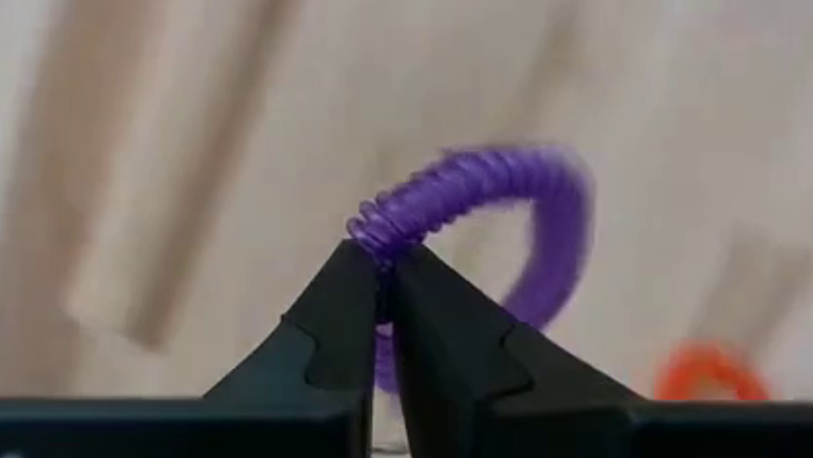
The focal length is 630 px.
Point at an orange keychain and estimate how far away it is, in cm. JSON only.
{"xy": [701, 371], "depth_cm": 23.8}
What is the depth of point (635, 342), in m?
0.24
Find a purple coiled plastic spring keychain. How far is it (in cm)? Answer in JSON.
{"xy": [476, 177], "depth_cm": 10.8}
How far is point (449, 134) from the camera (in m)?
0.24
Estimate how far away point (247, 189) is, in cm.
24.5
